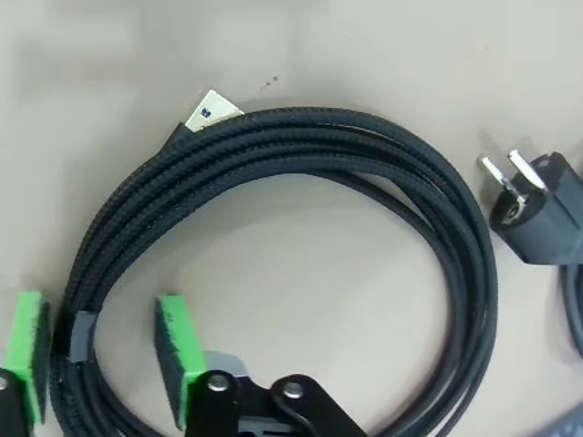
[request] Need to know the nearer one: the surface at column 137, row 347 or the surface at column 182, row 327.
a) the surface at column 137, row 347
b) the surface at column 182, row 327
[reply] b)
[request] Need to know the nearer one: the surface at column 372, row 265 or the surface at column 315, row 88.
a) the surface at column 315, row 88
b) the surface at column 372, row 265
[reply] a)
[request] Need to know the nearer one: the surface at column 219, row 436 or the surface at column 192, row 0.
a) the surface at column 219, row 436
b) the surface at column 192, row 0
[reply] a)
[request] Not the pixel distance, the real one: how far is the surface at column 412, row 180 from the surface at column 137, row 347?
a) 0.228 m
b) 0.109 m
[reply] b)
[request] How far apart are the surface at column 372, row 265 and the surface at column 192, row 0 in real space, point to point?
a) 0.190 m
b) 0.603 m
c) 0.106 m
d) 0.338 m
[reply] c)
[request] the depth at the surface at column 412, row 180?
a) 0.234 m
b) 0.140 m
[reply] b)
